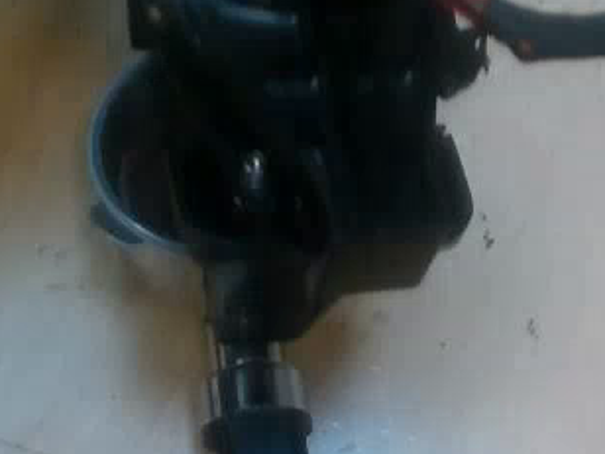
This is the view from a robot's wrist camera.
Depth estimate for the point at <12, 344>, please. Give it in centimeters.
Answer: 29.4
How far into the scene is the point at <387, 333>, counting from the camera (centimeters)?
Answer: 30.2
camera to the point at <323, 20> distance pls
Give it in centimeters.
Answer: 19.8
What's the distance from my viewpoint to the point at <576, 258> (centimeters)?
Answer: 31.3
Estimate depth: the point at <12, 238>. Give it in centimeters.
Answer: 30.5
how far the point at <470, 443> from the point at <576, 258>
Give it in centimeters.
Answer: 5.8
